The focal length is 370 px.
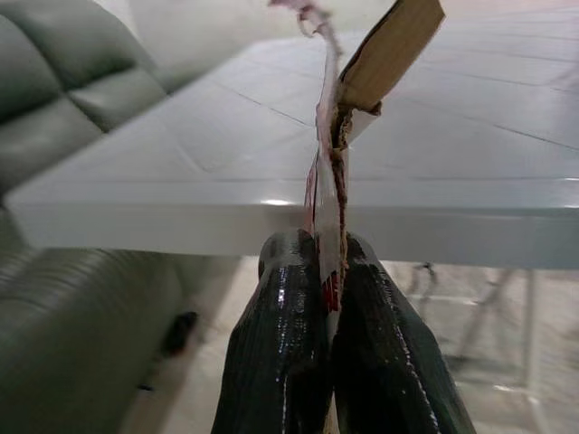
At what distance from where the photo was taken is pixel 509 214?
7.34 inches

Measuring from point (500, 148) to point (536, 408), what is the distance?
78.3 cm

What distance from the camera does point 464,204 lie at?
19.3cm

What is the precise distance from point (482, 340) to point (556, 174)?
85.1cm

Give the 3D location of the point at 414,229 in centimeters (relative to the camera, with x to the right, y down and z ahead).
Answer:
(6.8, 0.6, 20.3)

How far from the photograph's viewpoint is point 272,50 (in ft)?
2.563

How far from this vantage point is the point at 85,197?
0.885 feet

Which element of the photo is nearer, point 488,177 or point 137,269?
point 488,177

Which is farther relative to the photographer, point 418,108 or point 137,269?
point 137,269

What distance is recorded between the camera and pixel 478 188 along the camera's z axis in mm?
205

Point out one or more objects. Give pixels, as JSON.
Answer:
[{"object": "torn brown cardboard scrap", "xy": [389, 50]}]

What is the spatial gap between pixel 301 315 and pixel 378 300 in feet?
0.045

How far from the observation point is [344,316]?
6.5 centimetres

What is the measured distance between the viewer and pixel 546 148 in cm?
23.5

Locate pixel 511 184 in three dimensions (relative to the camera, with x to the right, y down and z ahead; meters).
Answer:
(0.123, -0.019, 0.204)

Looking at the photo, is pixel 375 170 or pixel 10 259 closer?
pixel 375 170

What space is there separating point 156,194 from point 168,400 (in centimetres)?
83.0

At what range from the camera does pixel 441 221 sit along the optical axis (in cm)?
19.7
